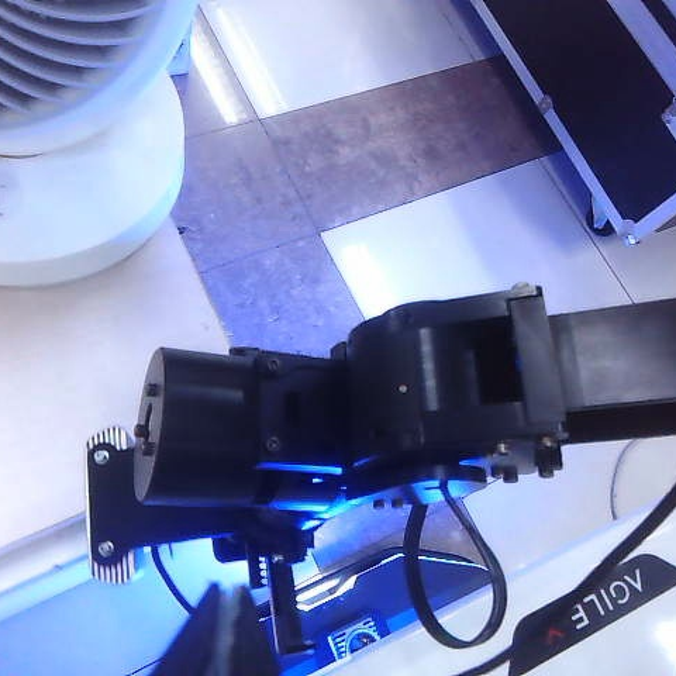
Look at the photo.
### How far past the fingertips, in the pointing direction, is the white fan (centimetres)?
Depth-wise, along the approach, the white fan lies in front of the fingers by 22.0 cm.

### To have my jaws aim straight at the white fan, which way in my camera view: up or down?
For the fingers to point right at the white fan, the wrist-cam view says move up.

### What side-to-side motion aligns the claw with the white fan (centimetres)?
Centering the tool tip on the white fan calls for a sideways translation of 11.3 cm to the left.

